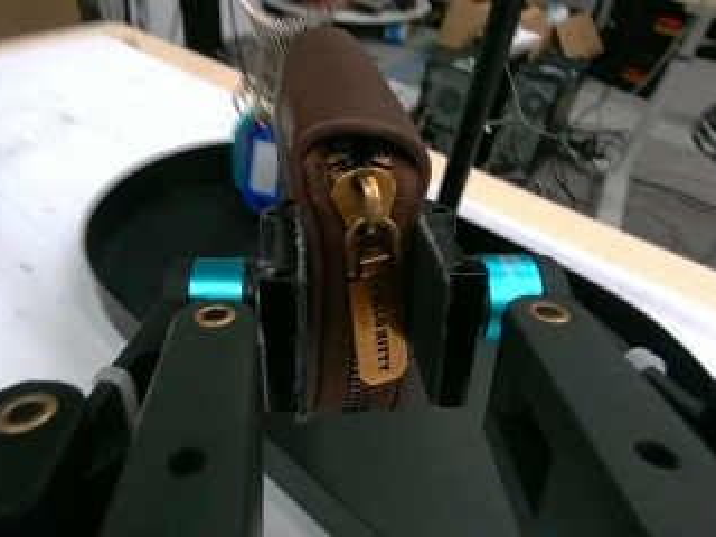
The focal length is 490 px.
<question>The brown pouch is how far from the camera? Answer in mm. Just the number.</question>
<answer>95</answer>
